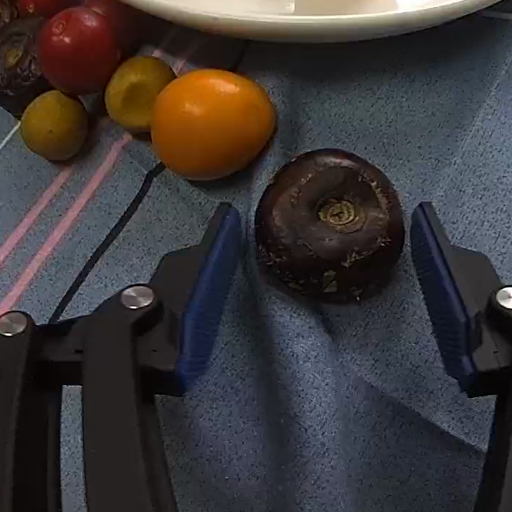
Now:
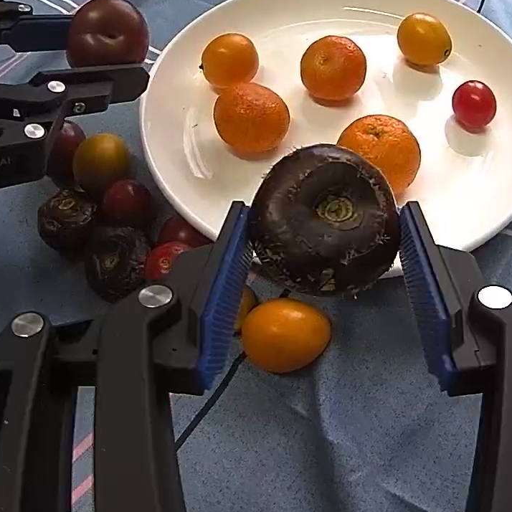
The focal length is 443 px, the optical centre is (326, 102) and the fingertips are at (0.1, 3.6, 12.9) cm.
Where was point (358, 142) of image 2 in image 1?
out of view
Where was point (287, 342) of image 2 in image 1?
[213, 131]
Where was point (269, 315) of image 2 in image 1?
[189, 88]
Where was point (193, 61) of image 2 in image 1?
out of view
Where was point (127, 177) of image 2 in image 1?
out of view
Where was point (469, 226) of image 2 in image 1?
out of view
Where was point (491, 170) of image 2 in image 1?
out of view
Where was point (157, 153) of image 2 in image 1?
out of view
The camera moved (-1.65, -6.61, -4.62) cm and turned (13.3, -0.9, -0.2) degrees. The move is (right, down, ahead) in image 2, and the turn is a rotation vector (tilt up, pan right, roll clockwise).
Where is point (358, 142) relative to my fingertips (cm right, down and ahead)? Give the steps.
Same point in image 1: out of view, so can't triangulate
Estimated depth ≈ 22.5 cm
Right of the camera = (x - centre x) * depth / focal length = (358 - 326) * 22.5 / 443 = 1.6 cm
Down from the camera = (y - centre y) * depth / focal length = (142 - 102) * 22.5 / 443 = 2.0 cm
Offset = (right, down, depth) - fingertips = (1.6, 2.0, 22.5) - (0.1, 3.6, 12.9) = (1.5, -1.6, 9.6) cm
Between the fingers? no
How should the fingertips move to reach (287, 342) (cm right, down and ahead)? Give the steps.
Same point in image 1: (213, 131)
Lens distortion: too large to triangulate
Estimated depth ≈ 16.5 cm
Right of the camera ≈ -1.7 cm
Down from the camera ≈ 10.1 cm
Offset = (right, down, depth) - fingertips = (-1.7, 10.1, 16.5) - (0.1, 3.6, 12.9) = (-1.8, 6.5, 3.6) cm
Between the fingers? no
